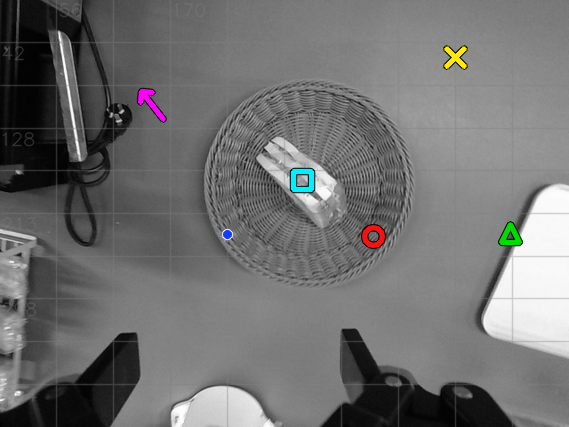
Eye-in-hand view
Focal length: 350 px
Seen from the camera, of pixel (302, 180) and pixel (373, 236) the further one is pixel (373, 236).
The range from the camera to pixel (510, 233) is 54.6cm.
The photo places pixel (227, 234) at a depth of 50.0cm.
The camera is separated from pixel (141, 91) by 50.9cm.
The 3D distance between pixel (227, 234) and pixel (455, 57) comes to 41.5cm.
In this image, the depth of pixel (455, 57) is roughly 49.1cm.
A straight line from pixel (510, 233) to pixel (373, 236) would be 22.8cm long.
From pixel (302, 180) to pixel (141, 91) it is 28.5cm.
